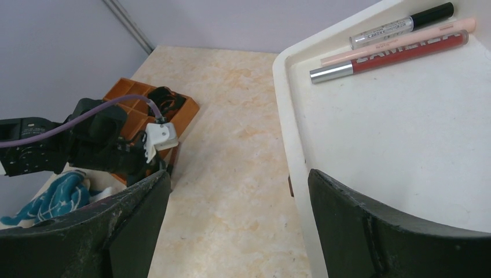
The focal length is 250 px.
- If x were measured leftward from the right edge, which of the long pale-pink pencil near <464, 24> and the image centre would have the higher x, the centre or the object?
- The centre.
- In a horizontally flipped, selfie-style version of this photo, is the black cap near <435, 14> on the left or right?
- Left.
